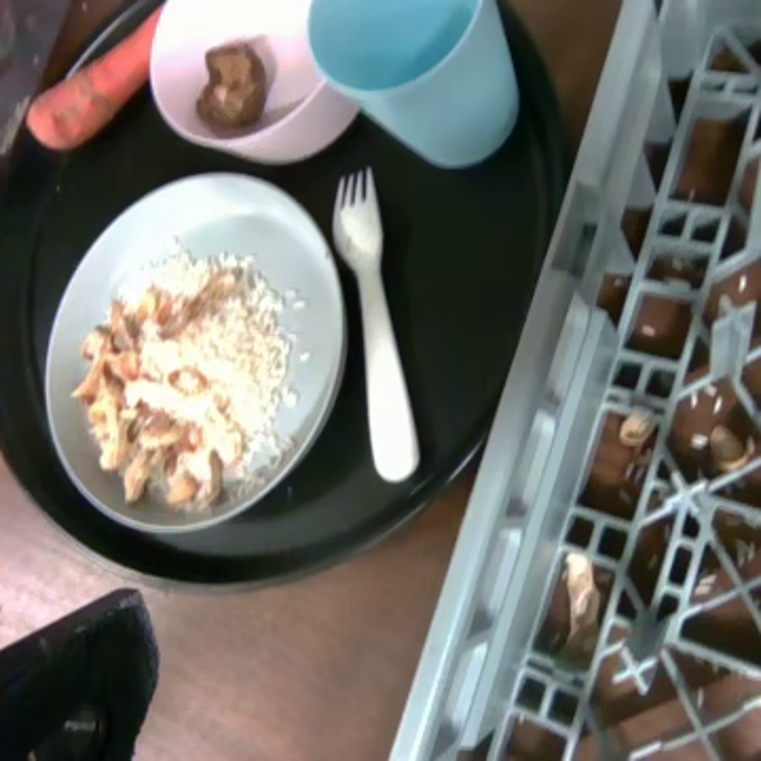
From the hand's current position, the small white bowl near (309, 113) is to the left.
In the tool frame, the up-or-down offset from the tool line to the small white bowl near (309, 113) is 0.05 m up.
The horizontal and vertical correction to target the light blue cup near (409, 53) is 0.03 m to the left and 0.08 m up.
Judging by eye, the small white bowl near (309, 113) is 0.32 m from the camera.
From the fingertips, the distance to the white fork near (358, 229) comes to 0.28 m.
The round tray near (470, 218) sits 0.26 m from the gripper's fingertips.
